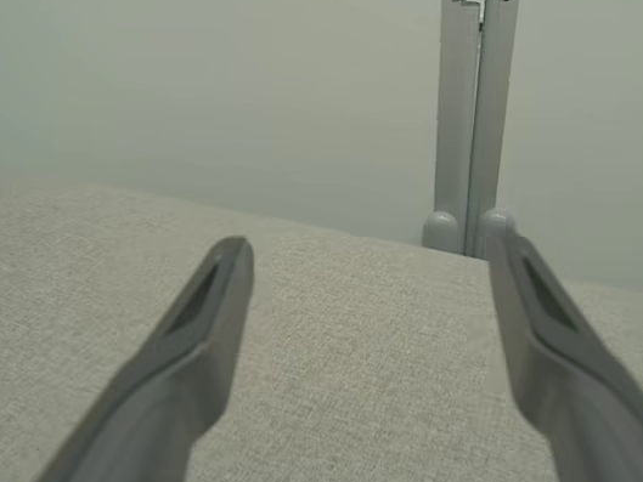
- point column 246, row 28 depth from viewpoint: 24.9 in
- camera depth of point column 502, row 188: 24.6 in
- point column 310, row 407 or point column 571, row 96 farther away: Point column 571, row 96
- point column 302, row 130 depth (from camera): 26.3 in
- distance between point column 552, row 301 and point column 310, row 407: 6.6 in
- camera depth of point column 552, row 301: 3.6 in
- distance point column 246, row 28 to point column 302, row 130: 4.9 in
- range point column 402, row 151 to point column 571, row 96: 7.0 in
